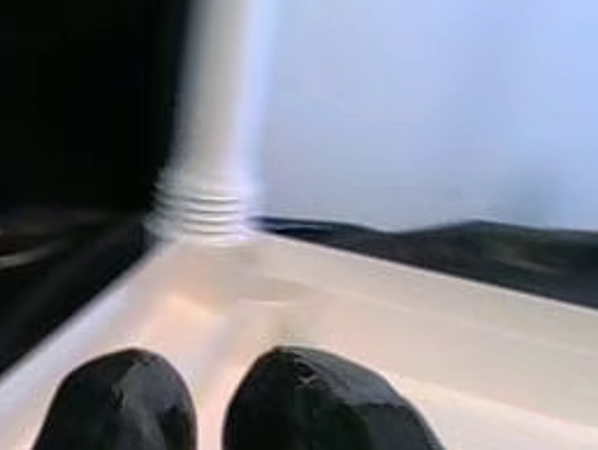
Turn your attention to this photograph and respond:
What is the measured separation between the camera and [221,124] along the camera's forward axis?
19.38 inches

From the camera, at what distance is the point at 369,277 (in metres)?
0.500

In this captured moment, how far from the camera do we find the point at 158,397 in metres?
0.089

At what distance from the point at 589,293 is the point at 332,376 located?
53.9 cm

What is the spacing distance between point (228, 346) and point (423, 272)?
5.28 inches

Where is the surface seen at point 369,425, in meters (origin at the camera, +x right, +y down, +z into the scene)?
(0.006, 0.016, 0.075)

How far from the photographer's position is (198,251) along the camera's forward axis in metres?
0.486

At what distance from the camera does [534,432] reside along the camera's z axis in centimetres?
41.7

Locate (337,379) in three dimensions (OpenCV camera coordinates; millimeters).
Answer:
(3, 14, 85)

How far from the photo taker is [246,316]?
1.460 feet

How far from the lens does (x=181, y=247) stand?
0.485 meters

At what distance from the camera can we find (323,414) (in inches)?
3.07

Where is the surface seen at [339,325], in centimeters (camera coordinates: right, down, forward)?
(2.0, 5.1, 47.2)

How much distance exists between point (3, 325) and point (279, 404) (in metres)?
0.370

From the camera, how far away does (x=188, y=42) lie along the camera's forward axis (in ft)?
1.595
